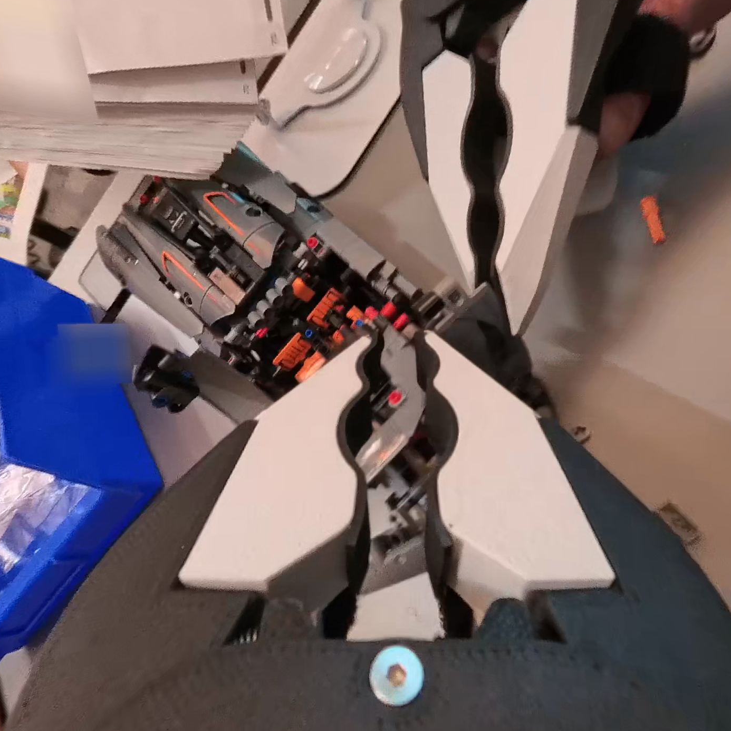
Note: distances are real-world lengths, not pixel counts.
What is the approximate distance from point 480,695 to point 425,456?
5.08 inches

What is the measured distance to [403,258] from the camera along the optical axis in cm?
27.9

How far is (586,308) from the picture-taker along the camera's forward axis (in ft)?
0.682

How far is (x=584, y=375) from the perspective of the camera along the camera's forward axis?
0.198 meters

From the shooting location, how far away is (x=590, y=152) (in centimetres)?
12.4

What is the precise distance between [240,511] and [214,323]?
184mm

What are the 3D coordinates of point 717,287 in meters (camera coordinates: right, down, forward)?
(0.160, -0.035, 0.180)

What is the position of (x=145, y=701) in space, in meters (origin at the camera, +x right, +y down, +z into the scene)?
(-0.024, 0.037, 0.048)

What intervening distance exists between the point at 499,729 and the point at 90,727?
0.046m

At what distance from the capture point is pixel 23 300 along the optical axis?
38.7 cm

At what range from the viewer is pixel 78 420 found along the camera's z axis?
0.311 m

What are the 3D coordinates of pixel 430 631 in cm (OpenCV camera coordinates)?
(3.3, 12.9, 19.9)

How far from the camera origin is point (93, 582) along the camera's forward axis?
65 millimetres

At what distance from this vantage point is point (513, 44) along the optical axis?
12.9 centimetres

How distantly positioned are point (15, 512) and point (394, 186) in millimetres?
392

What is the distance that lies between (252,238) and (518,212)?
0.492 ft

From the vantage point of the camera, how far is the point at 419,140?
0.168m

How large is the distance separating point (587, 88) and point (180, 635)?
0.149 m
